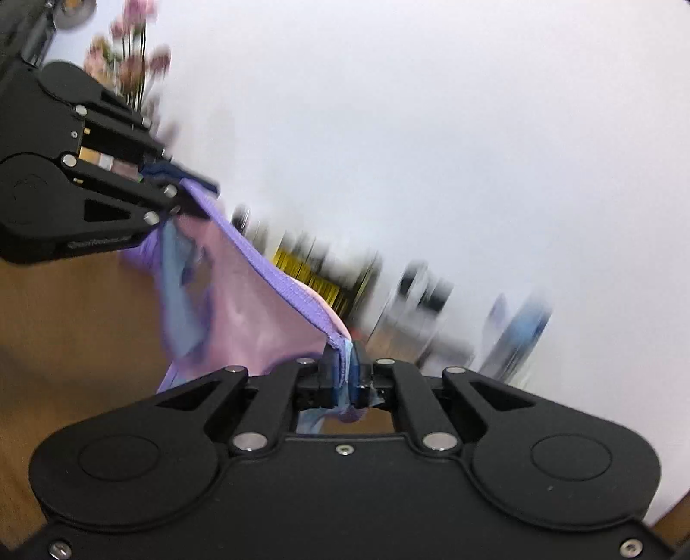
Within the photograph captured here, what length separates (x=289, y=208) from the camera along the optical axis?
0.731m

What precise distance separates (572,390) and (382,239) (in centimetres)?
54.9

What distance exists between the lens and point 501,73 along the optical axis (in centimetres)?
51.5

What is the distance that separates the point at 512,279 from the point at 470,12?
1.970 feet

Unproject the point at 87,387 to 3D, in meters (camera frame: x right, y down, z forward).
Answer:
(-0.282, 0.129, 0.250)

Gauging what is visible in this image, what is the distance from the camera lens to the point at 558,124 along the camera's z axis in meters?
0.491

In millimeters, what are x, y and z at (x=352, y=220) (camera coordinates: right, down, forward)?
(16, -106, 681)

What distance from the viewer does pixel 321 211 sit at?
0.704 meters

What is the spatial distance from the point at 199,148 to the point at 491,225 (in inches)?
30.60

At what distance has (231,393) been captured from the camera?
7.5 cm

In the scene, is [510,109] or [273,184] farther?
[273,184]

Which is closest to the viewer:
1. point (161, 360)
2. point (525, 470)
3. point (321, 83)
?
point (525, 470)

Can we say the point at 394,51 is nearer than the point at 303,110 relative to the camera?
Yes

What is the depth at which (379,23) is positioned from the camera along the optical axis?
0.579 metres

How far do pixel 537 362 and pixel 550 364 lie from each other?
0.034m

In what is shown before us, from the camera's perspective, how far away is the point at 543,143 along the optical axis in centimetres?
51.2

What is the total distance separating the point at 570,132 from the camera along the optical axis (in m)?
0.485
